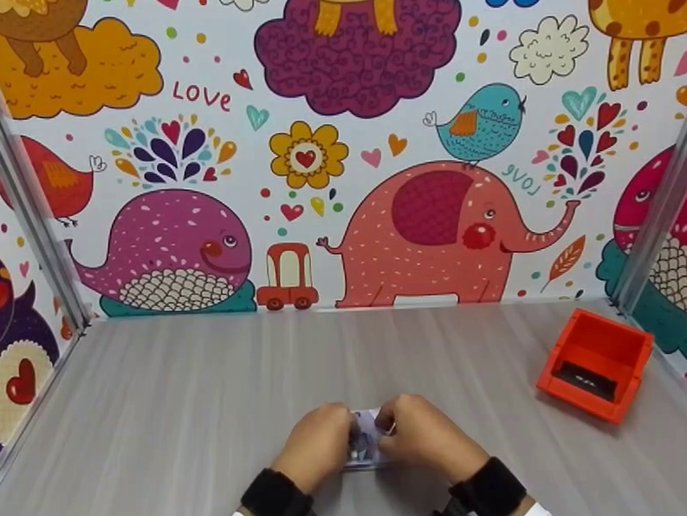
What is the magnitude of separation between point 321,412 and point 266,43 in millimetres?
569

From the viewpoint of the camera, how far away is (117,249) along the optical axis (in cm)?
90.0

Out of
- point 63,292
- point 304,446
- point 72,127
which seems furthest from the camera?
point 63,292

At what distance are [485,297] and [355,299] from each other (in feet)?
0.946

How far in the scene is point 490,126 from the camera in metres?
0.817

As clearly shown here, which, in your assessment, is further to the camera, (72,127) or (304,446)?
(72,127)

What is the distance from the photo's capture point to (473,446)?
0.568 m

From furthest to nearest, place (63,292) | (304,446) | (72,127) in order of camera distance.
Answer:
(63,292)
(72,127)
(304,446)

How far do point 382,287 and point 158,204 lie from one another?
0.494 meters

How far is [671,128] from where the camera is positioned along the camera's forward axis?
33.23 inches

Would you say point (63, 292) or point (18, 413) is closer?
point (18, 413)

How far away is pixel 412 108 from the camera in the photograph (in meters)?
0.795

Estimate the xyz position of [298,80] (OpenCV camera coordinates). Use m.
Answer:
(-0.075, -0.293, 0.753)

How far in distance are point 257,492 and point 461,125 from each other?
0.661 meters

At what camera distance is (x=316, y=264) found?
3.135ft

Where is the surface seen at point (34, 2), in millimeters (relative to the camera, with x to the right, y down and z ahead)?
(-467, -385, 658)

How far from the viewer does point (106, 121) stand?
0.763 metres

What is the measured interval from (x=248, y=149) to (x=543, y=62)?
0.510 metres

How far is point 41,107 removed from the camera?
0.739 meters

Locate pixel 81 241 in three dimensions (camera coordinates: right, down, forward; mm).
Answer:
(-534, -33, 884)

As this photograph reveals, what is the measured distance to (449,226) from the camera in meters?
0.924

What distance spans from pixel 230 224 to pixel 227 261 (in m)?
0.091
